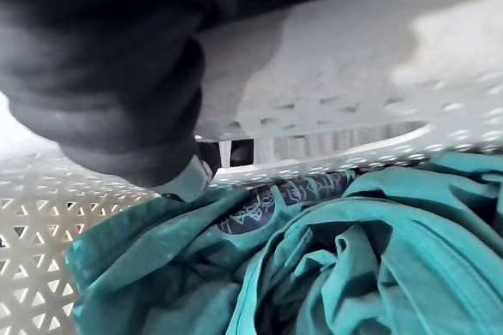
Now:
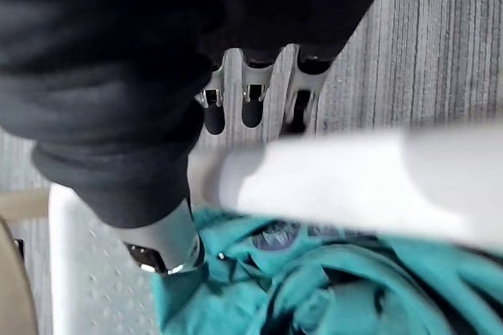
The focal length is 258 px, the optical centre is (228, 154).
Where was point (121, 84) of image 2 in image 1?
on the gripper
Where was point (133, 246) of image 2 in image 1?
on the gripper
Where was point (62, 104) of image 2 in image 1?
on the gripper
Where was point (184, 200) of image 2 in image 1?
on the gripper
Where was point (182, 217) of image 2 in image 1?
on the gripper
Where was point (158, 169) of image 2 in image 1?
on the gripper
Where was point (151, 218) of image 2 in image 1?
on the gripper
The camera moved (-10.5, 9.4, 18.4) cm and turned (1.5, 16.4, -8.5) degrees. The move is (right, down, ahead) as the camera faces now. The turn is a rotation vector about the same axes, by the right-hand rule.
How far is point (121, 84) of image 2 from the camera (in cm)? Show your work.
Same point in image 1: it moves with the camera, so can't triangulate
Depth ~ 4.8 cm
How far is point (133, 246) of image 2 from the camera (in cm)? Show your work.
Same point in image 1: it moves with the camera, so can't triangulate
Depth ~ 8.0 cm
